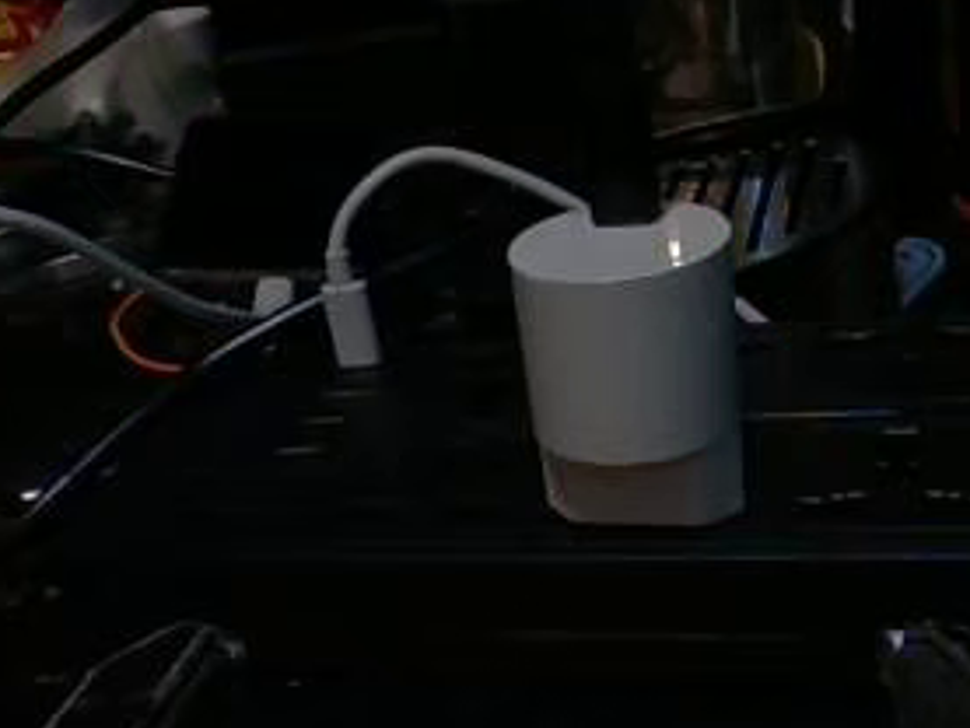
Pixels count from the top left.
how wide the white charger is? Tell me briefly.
Close to 34 millimetres.
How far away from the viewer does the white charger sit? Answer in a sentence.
I'd estimate 216 millimetres.
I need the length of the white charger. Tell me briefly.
50 millimetres.
